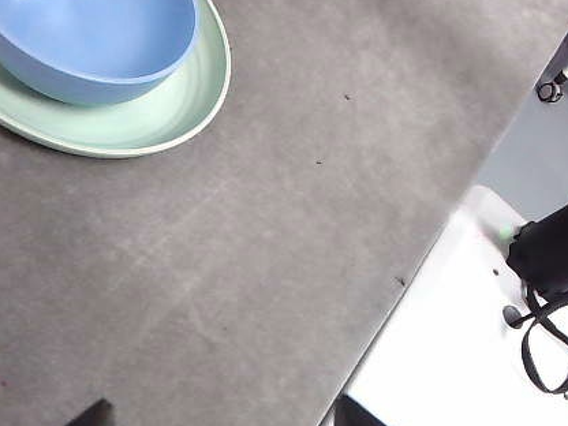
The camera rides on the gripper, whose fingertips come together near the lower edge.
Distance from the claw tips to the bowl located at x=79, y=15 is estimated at 35.9 cm.
